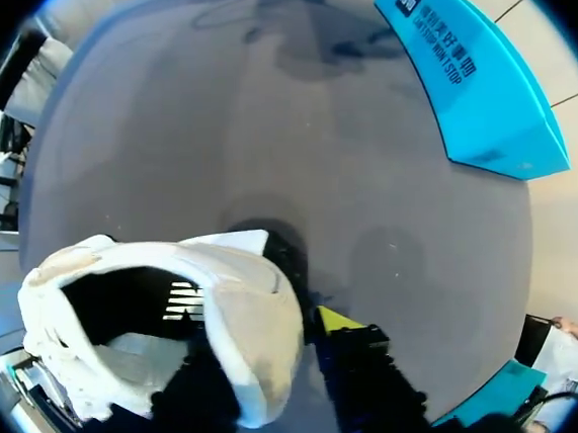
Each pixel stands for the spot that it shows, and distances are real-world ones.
> So how far is the spot at column 383, row 252 from the spot at column 306, row 97? No need to be exact. Use a full sentence.
Between the spot at column 383, row 252 and the spot at column 306, row 97, the distance is 16 cm.
> What's the depth of the spot at column 356, row 94 in this frame? No need to be exact. Use a full sentence.
The camera sees the spot at column 356, row 94 at a depth of 19 cm.
> Guess how far the spot at column 448, row 269 is from the lens. No need to be exact. Use a full sentence.
The estimated depth of the spot at column 448, row 269 from the camera is 18 cm.
> Give me the depth of the spot at column 274, row 222. No need to be exact. Use a full sentence.
The spot at column 274, row 222 has a depth from the camera of 16 cm.
